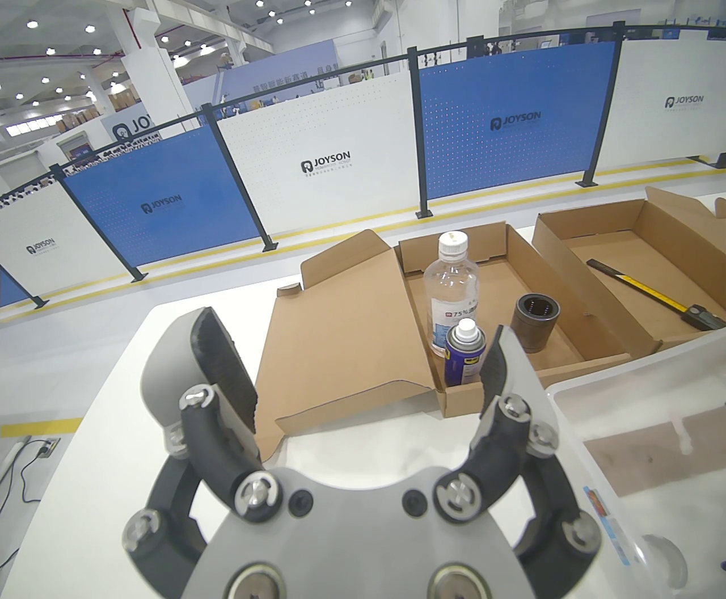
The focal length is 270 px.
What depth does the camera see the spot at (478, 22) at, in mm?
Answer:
2152 mm
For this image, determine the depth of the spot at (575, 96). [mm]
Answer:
1845 mm
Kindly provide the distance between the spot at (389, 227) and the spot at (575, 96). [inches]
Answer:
65.7 in
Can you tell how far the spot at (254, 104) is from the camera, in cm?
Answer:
190.3 cm
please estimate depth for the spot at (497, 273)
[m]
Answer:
0.501 m
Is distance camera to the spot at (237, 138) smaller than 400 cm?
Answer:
yes
